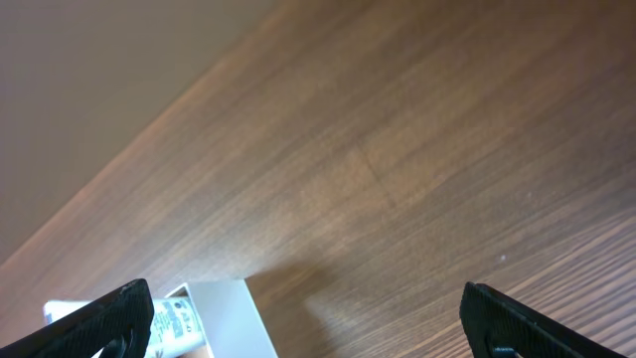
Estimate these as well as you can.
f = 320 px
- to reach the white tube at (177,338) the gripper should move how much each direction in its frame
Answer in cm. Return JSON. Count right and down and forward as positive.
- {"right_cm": -12.7, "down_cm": 18.5, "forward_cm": 13.3}
